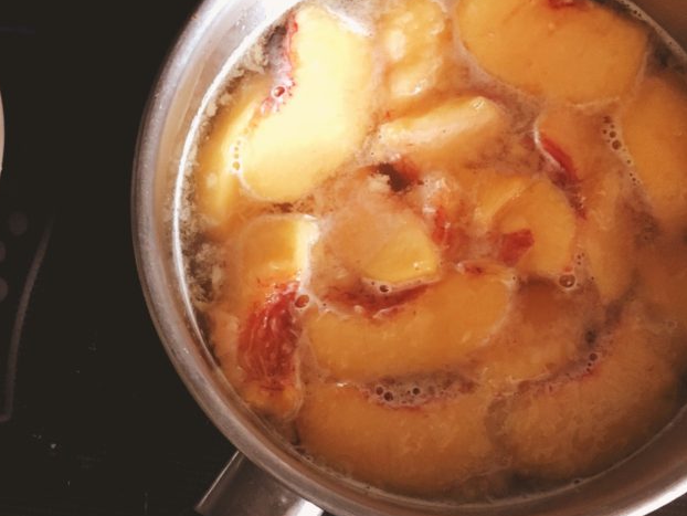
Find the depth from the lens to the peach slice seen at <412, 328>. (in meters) 0.424 meters.
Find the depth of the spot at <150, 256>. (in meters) 0.389 meters.
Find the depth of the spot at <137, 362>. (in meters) 0.482 meters.
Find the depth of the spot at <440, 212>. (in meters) 0.437 meters.
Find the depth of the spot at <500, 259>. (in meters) 0.433 meters.
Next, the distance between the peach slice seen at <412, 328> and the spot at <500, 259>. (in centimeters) 3.3 centimeters.
